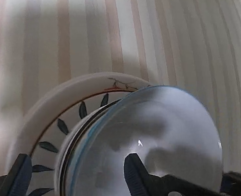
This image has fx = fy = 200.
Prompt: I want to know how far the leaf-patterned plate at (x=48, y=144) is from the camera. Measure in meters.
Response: 0.155 m

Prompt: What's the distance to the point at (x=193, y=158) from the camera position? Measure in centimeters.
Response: 13.1 cm

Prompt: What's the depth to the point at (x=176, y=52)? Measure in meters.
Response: 0.282 m

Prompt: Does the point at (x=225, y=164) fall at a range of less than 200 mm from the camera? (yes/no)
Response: no

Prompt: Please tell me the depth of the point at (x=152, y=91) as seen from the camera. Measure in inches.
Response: 4.9 in

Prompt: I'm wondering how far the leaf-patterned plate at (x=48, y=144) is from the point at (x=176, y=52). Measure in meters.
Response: 0.217 m

